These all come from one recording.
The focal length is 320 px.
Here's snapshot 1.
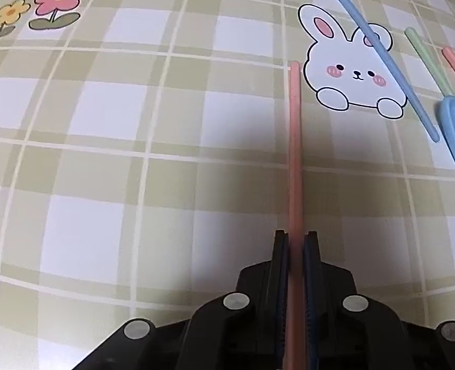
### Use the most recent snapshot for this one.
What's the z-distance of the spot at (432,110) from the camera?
Around 175 mm.

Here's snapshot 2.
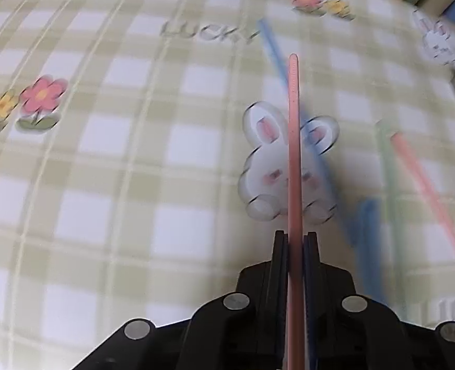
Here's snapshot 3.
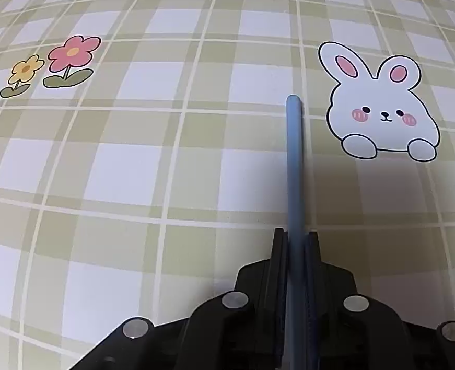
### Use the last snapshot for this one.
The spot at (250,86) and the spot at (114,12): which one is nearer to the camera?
Closer: the spot at (250,86)

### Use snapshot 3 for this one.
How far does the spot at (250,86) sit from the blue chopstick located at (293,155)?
They're about 52 mm apart.

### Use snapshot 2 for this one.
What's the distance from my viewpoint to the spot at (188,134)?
229 mm or so.

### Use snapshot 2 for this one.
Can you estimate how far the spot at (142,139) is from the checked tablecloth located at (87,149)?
I'd say 41 mm.

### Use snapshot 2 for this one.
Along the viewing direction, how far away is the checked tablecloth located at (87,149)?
Maybe 214 mm.

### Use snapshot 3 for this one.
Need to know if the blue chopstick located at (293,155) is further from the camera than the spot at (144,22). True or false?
false

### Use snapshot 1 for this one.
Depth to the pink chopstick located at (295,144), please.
The camera is 153 mm from the pink chopstick located at (295,144).

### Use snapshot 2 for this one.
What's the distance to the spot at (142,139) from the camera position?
Depth: 223 mm.

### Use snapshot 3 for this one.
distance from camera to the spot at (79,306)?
Somewhere near 123 mm.

